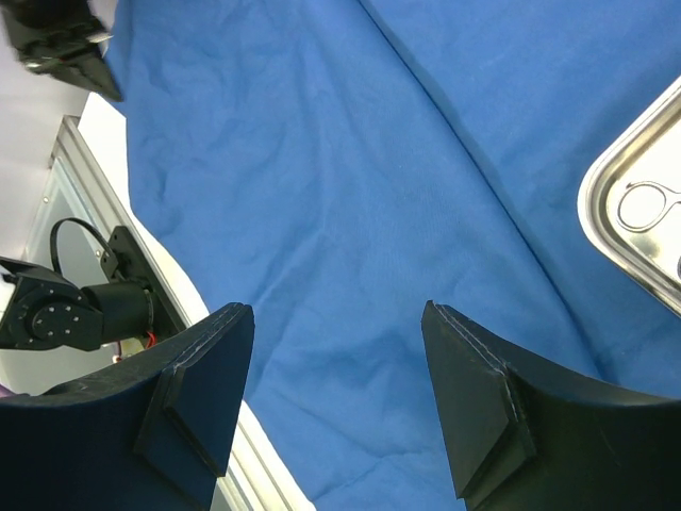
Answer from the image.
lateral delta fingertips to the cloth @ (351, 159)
Right by 1.2 cm.

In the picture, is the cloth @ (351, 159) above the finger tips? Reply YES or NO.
YES.

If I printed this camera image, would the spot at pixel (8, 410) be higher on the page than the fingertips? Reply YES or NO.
NO.

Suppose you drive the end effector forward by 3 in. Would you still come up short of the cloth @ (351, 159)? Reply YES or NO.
YES.

